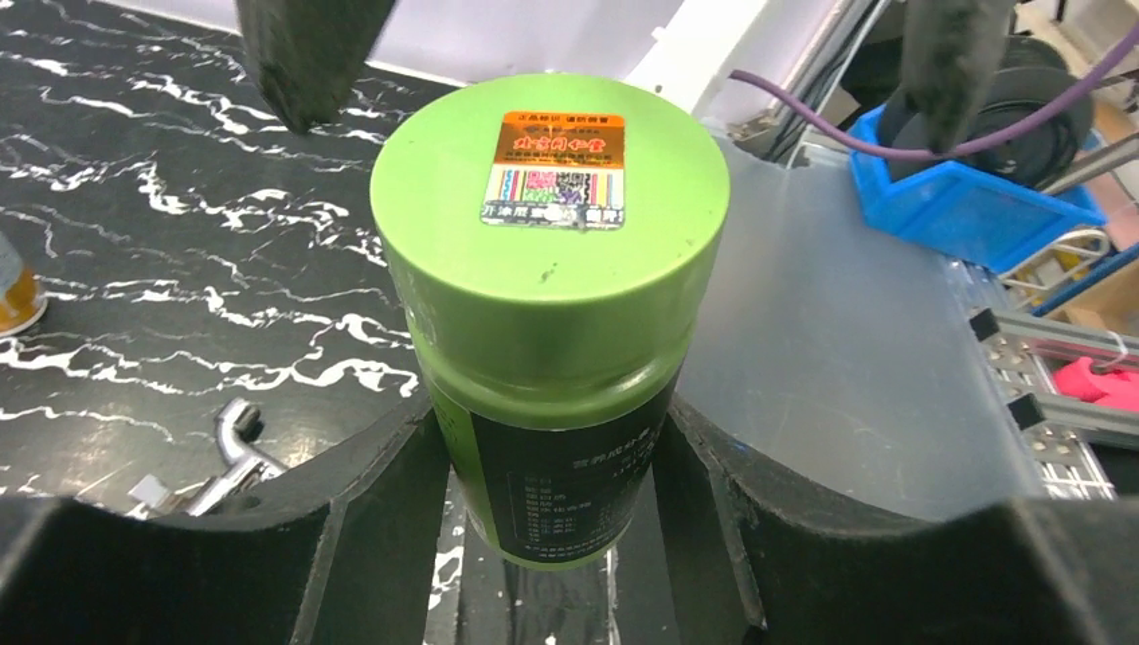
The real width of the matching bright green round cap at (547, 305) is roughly 4.4 cm.
